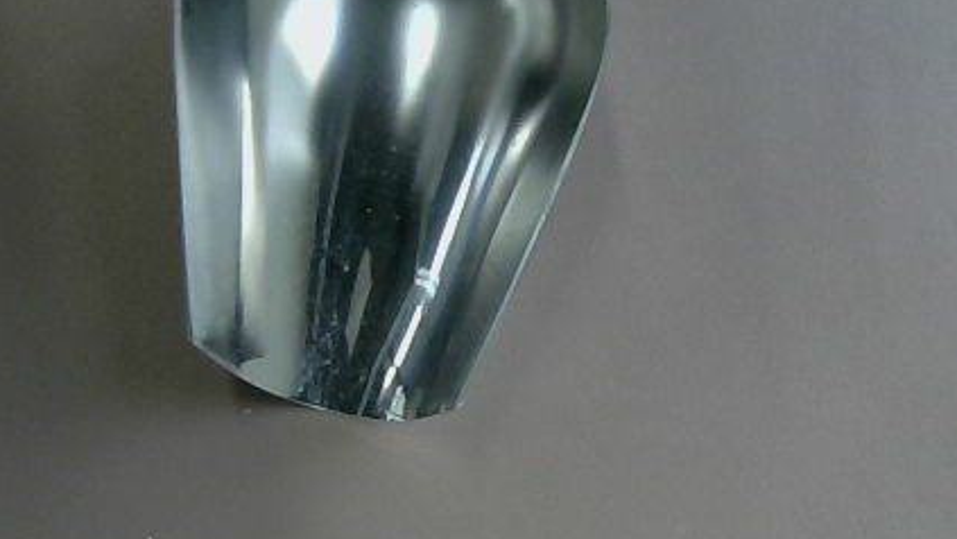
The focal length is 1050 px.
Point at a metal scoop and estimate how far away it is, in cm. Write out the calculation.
Location: (392, 37)
Edges: (182, 148), (571, 148)
Size in pixels = 571 − 182 = 389 px
Actual size ≈ 9.0 cm
Distance = focal length × actual size ÷ size in pixels = 1050 × 9.0 ÷ 389 = 24.3 cm
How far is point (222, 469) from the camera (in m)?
0.281
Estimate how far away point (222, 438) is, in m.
0.280
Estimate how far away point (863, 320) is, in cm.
28.8
